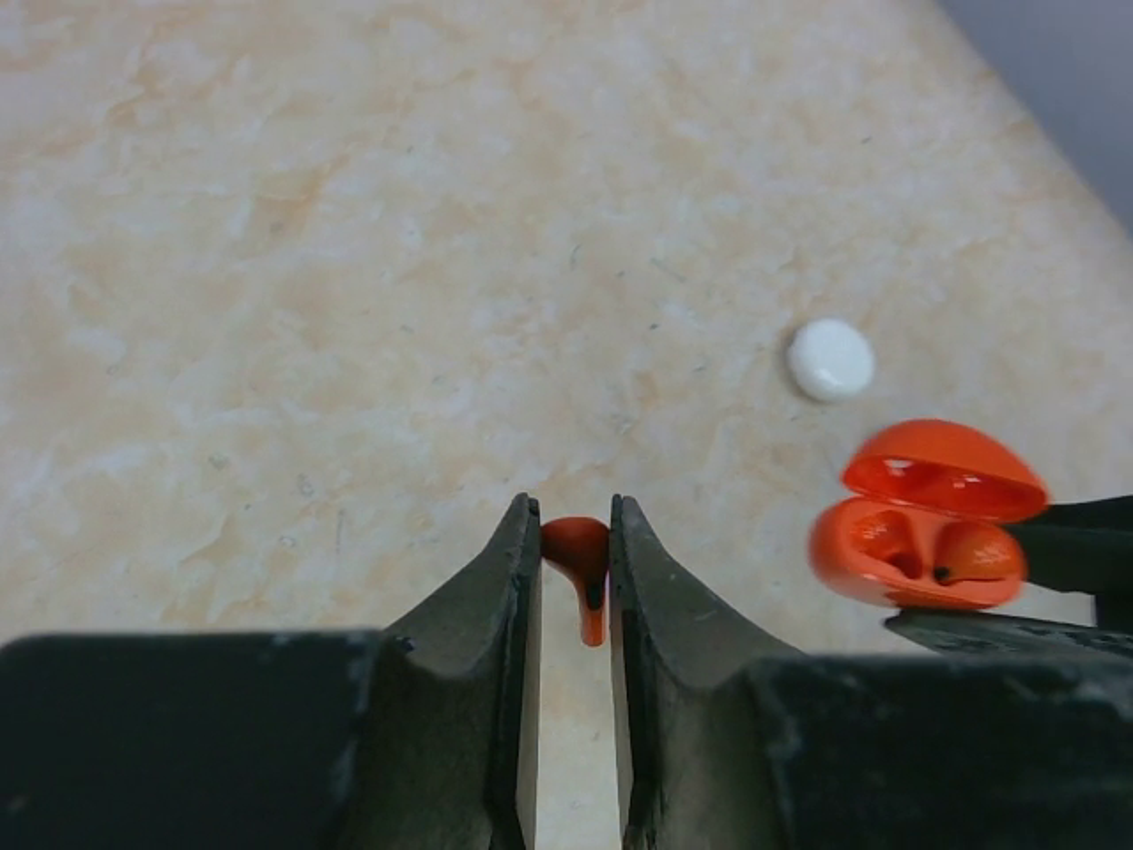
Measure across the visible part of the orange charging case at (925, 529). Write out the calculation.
True span: about 4.6 cm
Edge pixels: (903, 607), (957, 425)
Span in pixels = sqrt((957 - 903)^2 + (607 - 425)^2) = 190 px
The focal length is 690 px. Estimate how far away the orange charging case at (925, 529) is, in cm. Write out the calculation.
Depth = focal length * true span / span in pixels = 690 * 4.6 / 190 = 16.7 cm
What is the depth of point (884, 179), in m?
0.470
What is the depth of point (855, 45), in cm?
51.4
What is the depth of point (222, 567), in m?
0.285
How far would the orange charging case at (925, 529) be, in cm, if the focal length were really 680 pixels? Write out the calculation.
Depth = focal length * true span / span in pixels = 680 * 4.6 / 190 = 16.5 cm
